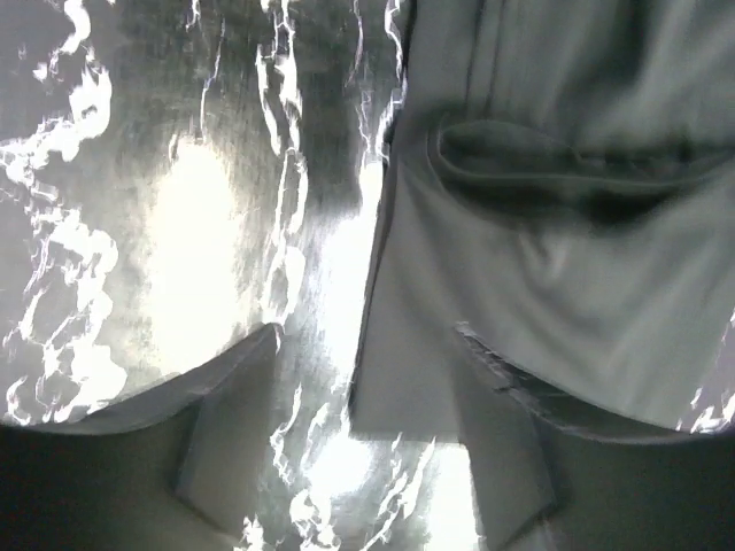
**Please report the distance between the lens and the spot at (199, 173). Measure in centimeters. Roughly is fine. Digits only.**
22

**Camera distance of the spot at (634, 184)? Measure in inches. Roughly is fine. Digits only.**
10

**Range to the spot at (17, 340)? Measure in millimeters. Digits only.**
243

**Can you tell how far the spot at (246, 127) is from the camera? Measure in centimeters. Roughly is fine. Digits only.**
22

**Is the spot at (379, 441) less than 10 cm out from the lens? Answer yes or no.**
No.

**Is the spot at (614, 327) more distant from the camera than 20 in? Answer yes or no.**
No.

